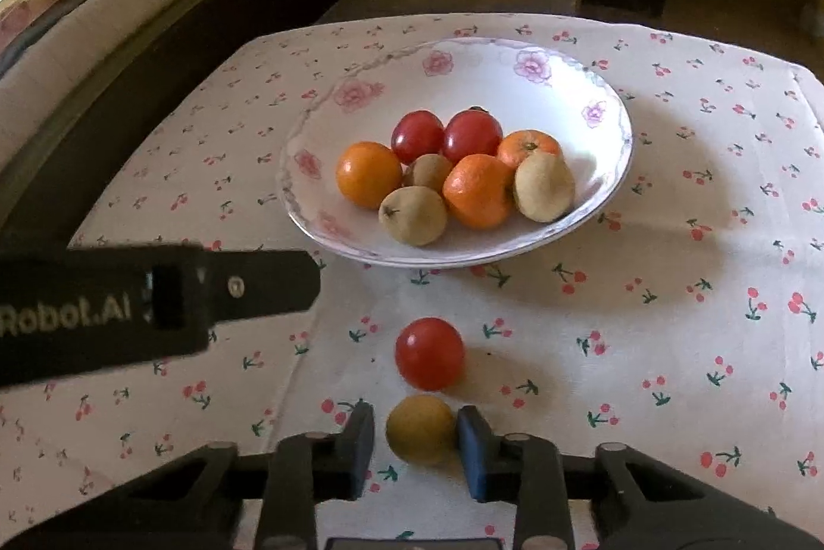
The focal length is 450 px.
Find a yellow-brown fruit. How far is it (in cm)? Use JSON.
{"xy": [421, 429], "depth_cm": 13.8}
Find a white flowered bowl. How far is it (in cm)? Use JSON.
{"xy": [469, 47], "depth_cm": 25.5}
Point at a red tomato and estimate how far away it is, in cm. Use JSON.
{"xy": [430, 354], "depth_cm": 16.9}
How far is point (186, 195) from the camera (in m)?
0.284
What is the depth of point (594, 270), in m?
0.192
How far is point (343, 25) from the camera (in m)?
0.372
